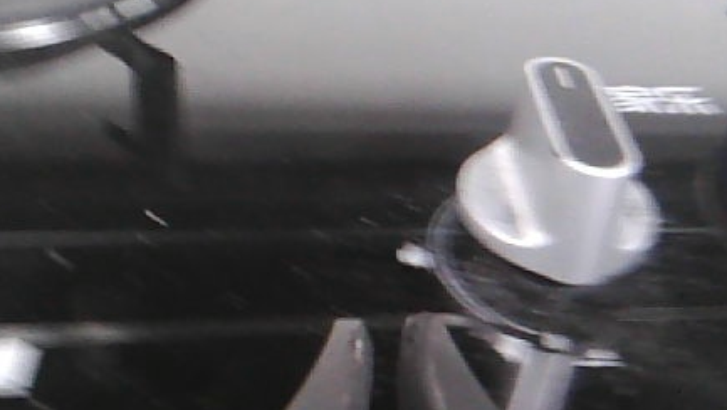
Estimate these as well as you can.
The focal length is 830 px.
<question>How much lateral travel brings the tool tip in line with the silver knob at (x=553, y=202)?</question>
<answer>Right by 3.5 cm</answer>
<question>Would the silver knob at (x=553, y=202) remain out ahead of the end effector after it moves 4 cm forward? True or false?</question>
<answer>True</answer>
